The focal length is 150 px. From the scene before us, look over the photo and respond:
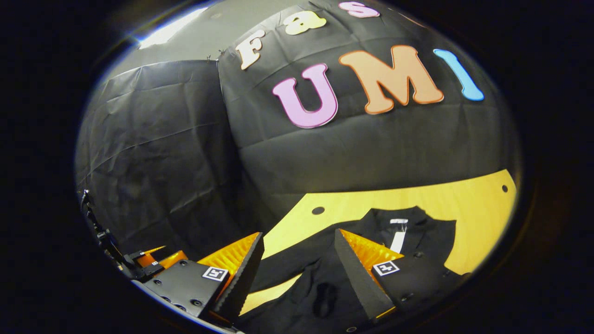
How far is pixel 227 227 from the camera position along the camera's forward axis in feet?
3.040

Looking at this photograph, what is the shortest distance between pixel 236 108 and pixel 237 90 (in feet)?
0.461

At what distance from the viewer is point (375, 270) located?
0.213 ft

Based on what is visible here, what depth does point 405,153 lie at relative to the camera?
497 mm

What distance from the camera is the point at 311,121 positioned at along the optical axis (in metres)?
0.662

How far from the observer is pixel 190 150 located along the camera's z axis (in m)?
0.714

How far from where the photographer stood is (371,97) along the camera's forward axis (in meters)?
0.463

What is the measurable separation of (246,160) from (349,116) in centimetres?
76.0

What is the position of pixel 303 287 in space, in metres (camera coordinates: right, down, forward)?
(0.026, 0.306, 0.301)

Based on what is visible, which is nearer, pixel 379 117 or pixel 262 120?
pixel 379 117

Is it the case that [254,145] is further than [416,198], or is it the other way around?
[254,145]

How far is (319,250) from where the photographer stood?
1.384ft

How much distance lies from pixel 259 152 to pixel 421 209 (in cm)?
91.0

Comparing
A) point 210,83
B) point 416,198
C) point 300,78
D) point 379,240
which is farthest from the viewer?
point 210,83

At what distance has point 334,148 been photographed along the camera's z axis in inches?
26.43

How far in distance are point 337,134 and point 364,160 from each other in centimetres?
17.7

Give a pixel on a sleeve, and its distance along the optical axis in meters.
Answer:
[287,269], 0.383 meters

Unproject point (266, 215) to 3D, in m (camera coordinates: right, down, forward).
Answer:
(-0.213, 0.308, 1.201)
